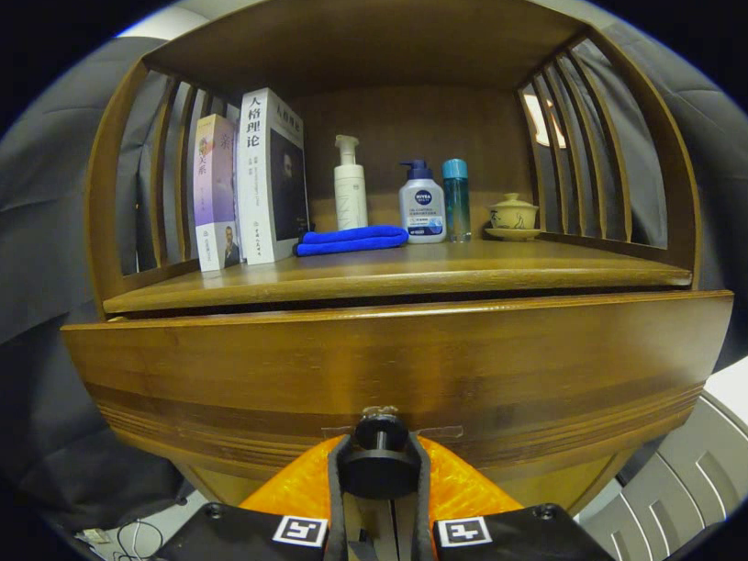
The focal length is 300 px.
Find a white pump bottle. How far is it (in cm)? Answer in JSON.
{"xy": [349, 173], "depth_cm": 36.5}
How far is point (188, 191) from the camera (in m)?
0.298
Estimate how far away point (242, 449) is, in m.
0.172
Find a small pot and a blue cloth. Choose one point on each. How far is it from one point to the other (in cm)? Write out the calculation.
Small pot: pixel (512, 214), depth ≈ 38.0 cm
Blue cloth: pixel (377, 237), depth ≈ 34.8 cm
Difference across the image ≈ 20.0 cm
Depth difference = 38.0 - 34.8 = 3.2 cm
Distance = √(difference across the image² + depth difference²) = √(20.0² + 3.2²) = 20.3 cm
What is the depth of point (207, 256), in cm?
30.4
